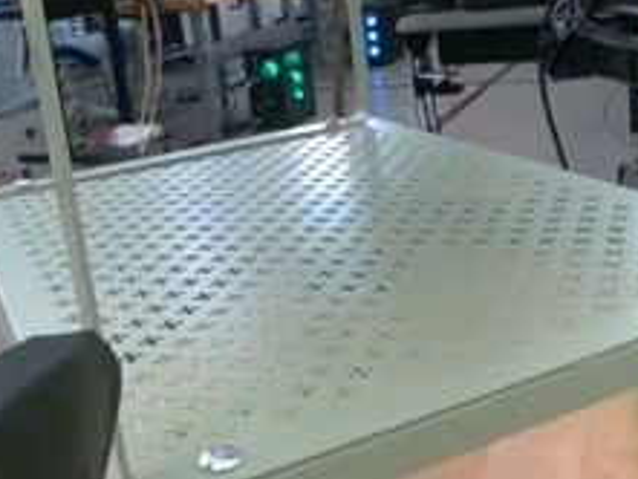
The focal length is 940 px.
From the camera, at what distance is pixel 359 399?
0.235 meters

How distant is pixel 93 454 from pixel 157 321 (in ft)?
0.670

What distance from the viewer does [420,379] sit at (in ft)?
0.794

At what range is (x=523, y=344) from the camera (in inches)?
9.85

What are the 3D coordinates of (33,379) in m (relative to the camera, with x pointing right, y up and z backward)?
(-0.026, -0.013, -0.089)

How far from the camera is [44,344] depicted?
0.097m

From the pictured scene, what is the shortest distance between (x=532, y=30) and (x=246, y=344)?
92.3cm

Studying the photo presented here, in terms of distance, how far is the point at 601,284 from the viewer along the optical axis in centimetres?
27.9

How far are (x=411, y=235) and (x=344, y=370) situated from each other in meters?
0.103

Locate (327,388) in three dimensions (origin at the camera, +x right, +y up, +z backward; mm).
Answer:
(3, -38, -244)

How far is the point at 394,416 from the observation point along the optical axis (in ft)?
0.737

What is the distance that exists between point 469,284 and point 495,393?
6.7 centimetres

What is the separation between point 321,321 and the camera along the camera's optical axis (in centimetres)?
28.4

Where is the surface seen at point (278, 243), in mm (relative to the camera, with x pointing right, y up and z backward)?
(-15, -1, -354)

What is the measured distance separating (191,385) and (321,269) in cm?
8.2

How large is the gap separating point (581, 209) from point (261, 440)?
0.175 meters

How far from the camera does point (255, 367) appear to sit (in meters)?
0.263

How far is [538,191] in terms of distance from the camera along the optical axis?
37.3 centimetres
